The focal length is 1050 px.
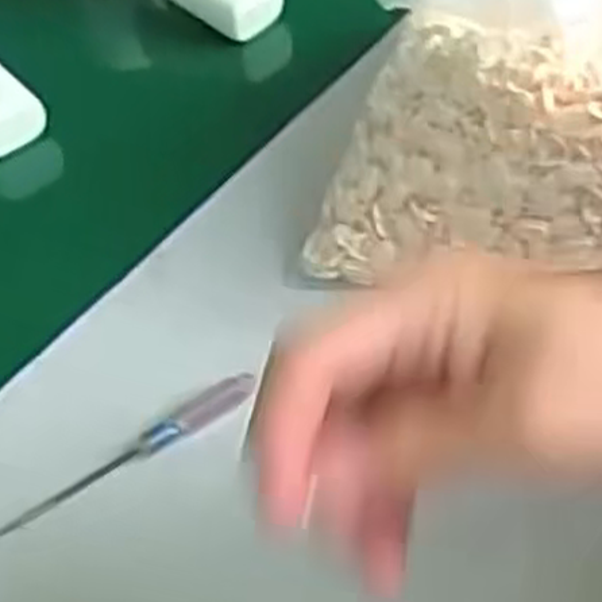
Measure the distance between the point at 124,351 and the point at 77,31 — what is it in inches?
12.75

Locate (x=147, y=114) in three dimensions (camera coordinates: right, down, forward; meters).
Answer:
(-0.096, -0.118, 0.722)

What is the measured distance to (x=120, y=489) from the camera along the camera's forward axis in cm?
41.7

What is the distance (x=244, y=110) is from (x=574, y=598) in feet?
1.33

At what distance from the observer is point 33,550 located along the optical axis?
39.9 centimetres

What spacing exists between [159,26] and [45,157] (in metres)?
0.12

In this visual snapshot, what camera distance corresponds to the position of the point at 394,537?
271 mm

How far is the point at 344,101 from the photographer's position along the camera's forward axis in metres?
0.56

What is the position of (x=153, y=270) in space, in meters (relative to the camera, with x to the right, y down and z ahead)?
(-0.067, -0.012, 0.503)

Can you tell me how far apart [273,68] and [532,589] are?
39.6cm

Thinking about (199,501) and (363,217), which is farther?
(363,217)

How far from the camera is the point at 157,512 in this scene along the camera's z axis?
40.9cm

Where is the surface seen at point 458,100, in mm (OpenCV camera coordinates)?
(64, -80, 432)

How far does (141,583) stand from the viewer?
38.5 centimetres

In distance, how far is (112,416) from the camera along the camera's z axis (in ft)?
1.47

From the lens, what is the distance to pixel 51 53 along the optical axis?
29.46 inches

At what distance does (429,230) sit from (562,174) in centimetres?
6.5

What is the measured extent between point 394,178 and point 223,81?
239 millimetres

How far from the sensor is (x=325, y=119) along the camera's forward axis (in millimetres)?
559
